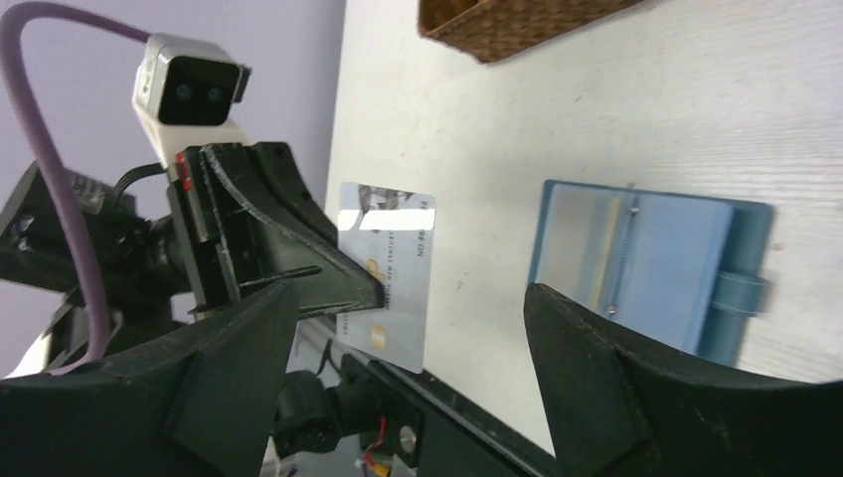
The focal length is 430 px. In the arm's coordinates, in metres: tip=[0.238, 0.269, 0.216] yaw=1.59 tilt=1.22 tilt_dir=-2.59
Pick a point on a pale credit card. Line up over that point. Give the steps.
Pale credit card: pixel (388, 279)
Where the gripper would land: (669, 280)
Offset right in the picture ≈ -0.050 m
Offset up in the picture ≈ 0.003 m
Picture right, in the arm's axes = (cos(yaw), sin(yaw)) = (cos(1.59), sin(1.59)) = (-0.019, 1.000)
Picture up, in the arm's axes = (-sin(yaw), cos(yaw)) = (-1.000, -0.019)
Move = offset right × picture right + offset up × picture up = -0.050 × (-0.019, 1.000) + 0.003 × (-1.000, -0.019) = (-0.002, -0.050) m
New position = tip + move = (0.238, 0.269) + (-0.002, -0.050) = (0.236, 0.219) m
Length of the move = √((-0.002)² + (-0.050)²) = 0.050 m
Already lined up (within 0.02 m)? 0.050 ≥ 0.02, so no
